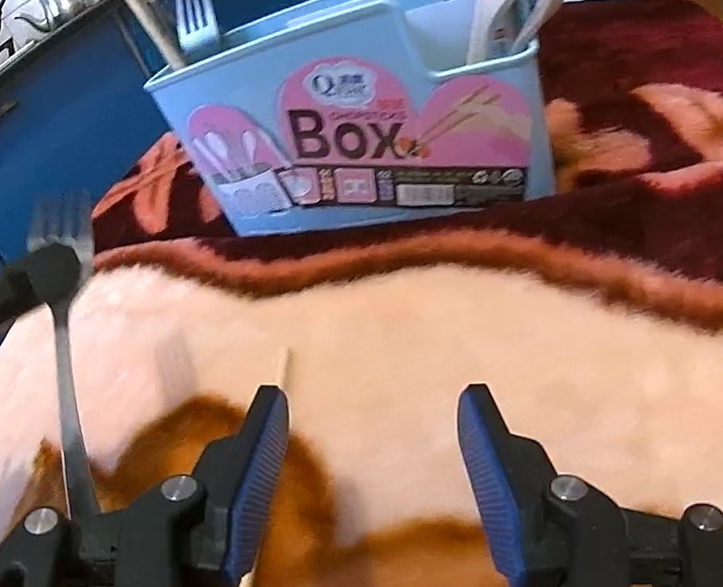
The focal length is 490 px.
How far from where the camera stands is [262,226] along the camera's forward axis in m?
0.272

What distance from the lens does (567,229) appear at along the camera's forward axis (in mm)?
190

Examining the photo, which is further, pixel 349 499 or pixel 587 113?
pixel 587 113

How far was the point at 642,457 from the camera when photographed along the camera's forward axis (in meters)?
0.118

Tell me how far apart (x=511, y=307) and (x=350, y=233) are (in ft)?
0.318

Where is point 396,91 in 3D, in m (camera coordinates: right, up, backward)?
(0.014, 0.083, -0.186)

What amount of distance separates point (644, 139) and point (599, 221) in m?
0.084

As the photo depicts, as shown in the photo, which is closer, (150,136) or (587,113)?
(587,113)

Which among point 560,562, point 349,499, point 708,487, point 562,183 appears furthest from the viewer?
point 562,183

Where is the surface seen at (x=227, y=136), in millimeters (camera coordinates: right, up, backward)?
(-67, 77, -224)

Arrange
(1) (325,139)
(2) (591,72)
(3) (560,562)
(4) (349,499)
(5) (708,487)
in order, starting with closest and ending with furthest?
1. (3) (560,562)
2. (5) (708,487)
3. (4) (349,499)
4. (1) (325,139)
5. (2) (591,72)

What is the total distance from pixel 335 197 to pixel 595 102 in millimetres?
167

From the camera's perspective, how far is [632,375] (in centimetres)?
13.7

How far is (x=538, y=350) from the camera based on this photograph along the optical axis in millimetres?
157

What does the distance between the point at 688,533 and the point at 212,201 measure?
337mm

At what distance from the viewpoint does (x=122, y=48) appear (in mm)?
631

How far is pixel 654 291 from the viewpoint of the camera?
0.153 meters

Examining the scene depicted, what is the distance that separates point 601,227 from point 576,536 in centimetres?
15.0

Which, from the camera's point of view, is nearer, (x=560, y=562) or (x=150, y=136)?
(x=560, y=562)

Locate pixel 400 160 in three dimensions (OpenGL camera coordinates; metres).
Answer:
(0.018, 0.060, -0.212)

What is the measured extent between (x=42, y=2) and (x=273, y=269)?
43.46 inches

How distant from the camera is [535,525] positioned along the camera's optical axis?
0.072 m

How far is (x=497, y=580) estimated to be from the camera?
0.111 metres
